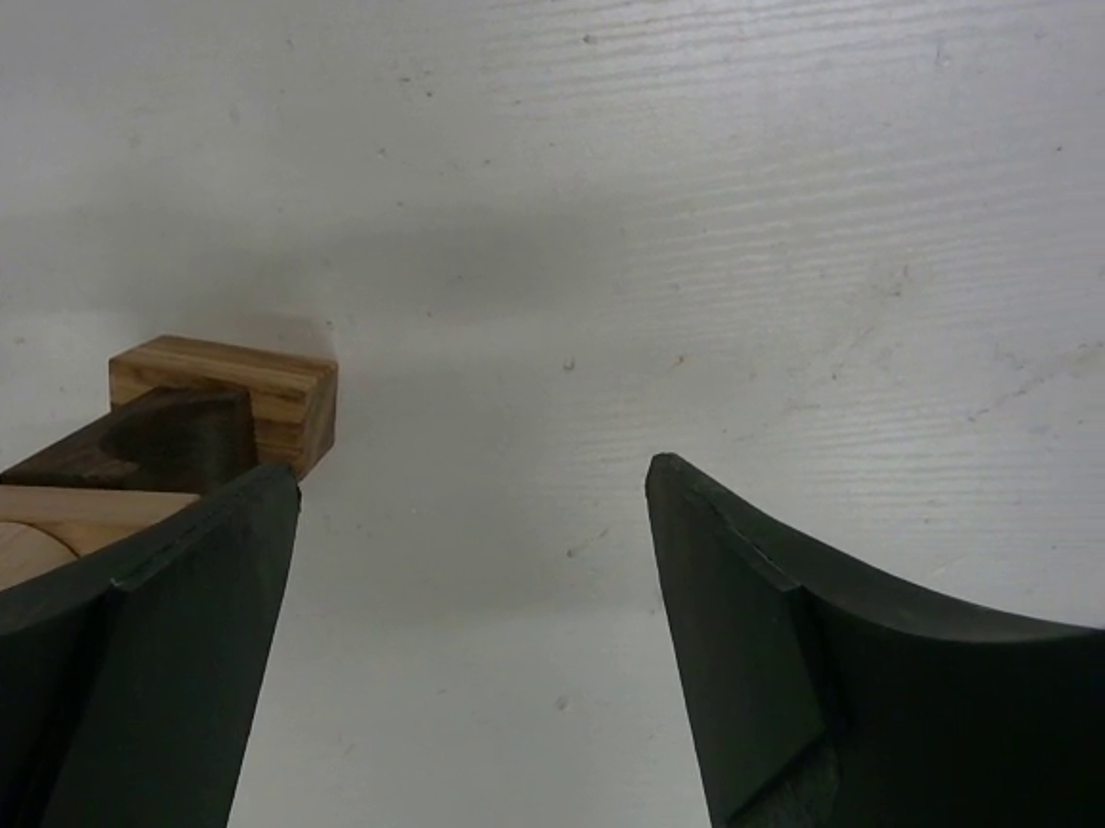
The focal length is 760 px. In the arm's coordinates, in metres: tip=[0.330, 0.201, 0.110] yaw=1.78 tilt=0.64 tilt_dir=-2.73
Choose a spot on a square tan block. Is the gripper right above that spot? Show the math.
Square tan block: pixel (292, 388)
Spot straight below the gripper: (522, 372)
Offset right in the image ≈ -0.061 m
Offset up in the image ≈ 0.002 m
Image right, in the arm's axes = (cos(yaw), sin(yaw)) = (cos(1.78), sin(1.78)) = (-0.208, 0.978)
Image up, in the arm's axes = (-sin(yaw), cos(yaw)) = (-0.978, -0.208)
Move = offset right * image right + offset up * image up = -0.061 * (-0.208, 0.978) + 0.002 * (-0.978, -0.208) = (0.011, -0.060) m
New position = tip + move = (0.330, 0.201) + (0.011, -0.060) = (0.341, 0.141) m
Length of the move = sqrt(0.011^2 + (-0.060)^2) = 0.061 m
Lined up (within 0.02 m)? 0.061 >= 0.02, so no
